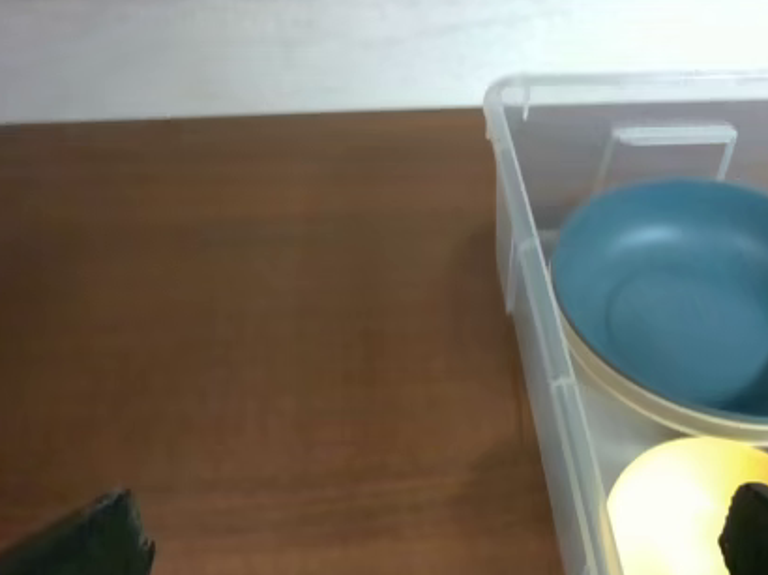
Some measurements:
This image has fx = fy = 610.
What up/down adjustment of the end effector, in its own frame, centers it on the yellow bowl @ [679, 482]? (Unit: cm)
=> down by 14.7
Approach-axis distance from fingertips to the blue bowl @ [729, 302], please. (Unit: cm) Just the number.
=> 31.0
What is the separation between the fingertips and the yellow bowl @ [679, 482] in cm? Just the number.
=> 25.5
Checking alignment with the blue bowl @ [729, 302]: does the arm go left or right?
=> right
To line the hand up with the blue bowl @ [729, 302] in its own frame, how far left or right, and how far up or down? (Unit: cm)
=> right by 20.0, down by 11.1
